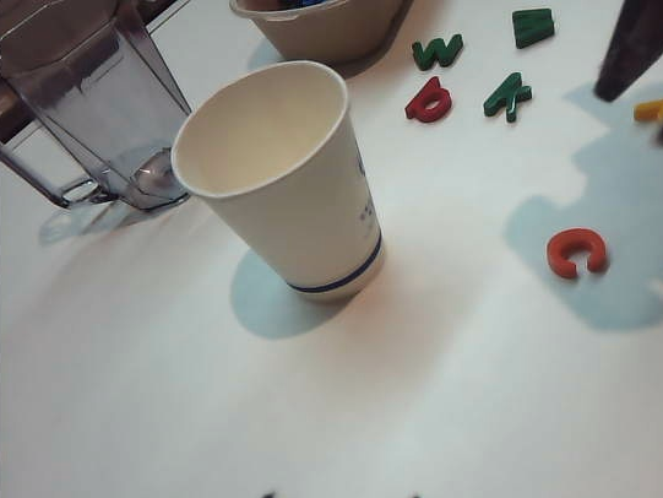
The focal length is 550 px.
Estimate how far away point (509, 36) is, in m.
0.35
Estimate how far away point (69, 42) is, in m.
0.30
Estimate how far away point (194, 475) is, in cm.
23.3
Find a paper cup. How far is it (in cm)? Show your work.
Position in the image: (266, 152)
Edges: (247, 75), (298, 291)
Size in pixels = √((298 − 247)² + (291 − 75)²) = 222 px
Real size ≈ 9.4 cm
Depth = focal length × real size / size in pixels = 550 × 9.4 / 222 = 23.3 cm
